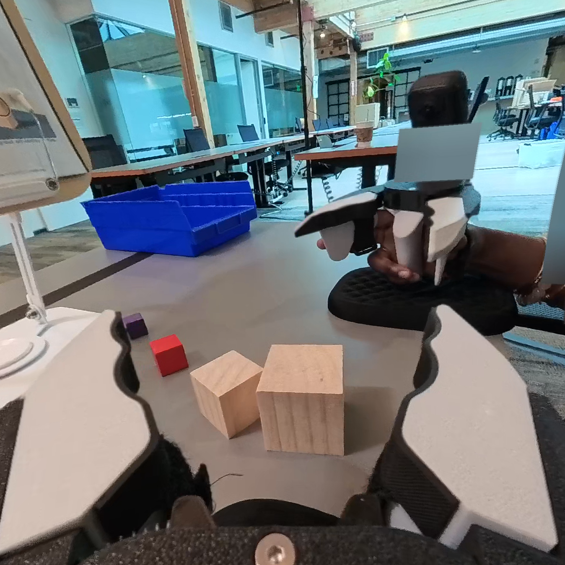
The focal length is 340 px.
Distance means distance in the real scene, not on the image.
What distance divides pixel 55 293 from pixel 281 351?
0.463 m

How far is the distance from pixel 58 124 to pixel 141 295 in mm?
215

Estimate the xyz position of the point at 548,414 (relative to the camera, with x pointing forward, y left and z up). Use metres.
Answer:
(0.074, -0.060, -0.030)

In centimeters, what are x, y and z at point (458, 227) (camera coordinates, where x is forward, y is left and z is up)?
(25.1, -12.5, 3.7)

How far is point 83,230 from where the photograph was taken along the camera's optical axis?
4.524 metres

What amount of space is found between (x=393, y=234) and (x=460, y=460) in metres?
0.290

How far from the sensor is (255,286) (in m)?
0.474

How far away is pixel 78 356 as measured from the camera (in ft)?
0.306

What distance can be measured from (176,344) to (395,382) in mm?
190

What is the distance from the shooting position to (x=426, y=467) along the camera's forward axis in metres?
0.062

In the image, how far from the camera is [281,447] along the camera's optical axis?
20.7 cm

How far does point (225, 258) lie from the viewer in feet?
1.974

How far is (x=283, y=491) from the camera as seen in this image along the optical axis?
0.598ft

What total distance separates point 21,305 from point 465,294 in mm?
587

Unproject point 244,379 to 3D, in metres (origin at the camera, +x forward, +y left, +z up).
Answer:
(0.222, 0.026, -0.068)

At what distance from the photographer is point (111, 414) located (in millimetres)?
74

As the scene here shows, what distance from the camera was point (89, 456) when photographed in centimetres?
6.4
